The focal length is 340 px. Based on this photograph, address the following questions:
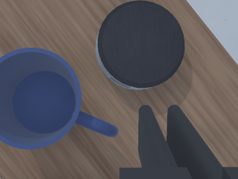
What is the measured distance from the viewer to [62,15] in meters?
0.346

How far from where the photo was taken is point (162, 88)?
35.6cm

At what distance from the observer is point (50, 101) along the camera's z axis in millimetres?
335

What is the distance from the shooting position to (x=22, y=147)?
0.223 m

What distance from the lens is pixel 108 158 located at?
0.344m

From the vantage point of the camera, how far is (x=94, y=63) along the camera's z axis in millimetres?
348

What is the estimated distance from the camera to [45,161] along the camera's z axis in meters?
0.335
